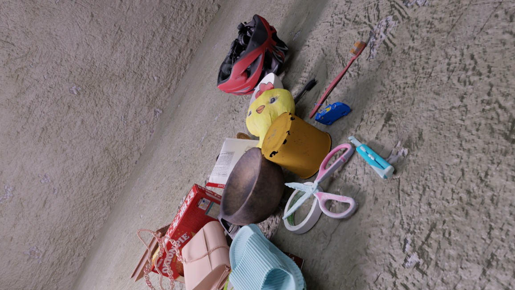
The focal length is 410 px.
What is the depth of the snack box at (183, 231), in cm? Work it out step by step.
Edge pixels: (211, 190), (163, 275)
True size ~ 24.3 cm
Size in the image = sqrt((211 - 163)**2 + (275 - 190)**2) = 98 px
Depth = focal length * true size / size in the image = 410 * 24.3 / 98 = 101.7 cm
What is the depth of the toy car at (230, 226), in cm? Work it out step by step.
Edge pixels: (218, 214), (239, 230)
True size ~ 5.7 cm
Size in the image = sqrt((239 - 218)**2 + (230 - 214)**2) = 26 px
Depth = focal length * true size / size in the image = 410 * 5.7 / 26 = 89.9 cm
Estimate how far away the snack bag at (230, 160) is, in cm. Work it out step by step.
Edge pixels: (245, 139), (207, 186)
True size ~ 14.4 cm
Size in the image = sqrt((245 - 207)**2 + (186 - 139)**2) = 60 px
Depth = focal length * true size / size in the image = 410 * 14.4 / 60 = 98.4 cm
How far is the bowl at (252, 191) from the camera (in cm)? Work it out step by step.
Edge pixels: (260, 149), (225, 220)
True size ~ 16.1 cm
Size in the image = sqrt((260 - 225)**2 + (220 - 149)**2) = 79 px
Depth = focal length * true size / size in the image = 410 * 16.1 / 79 = 83.6 cm
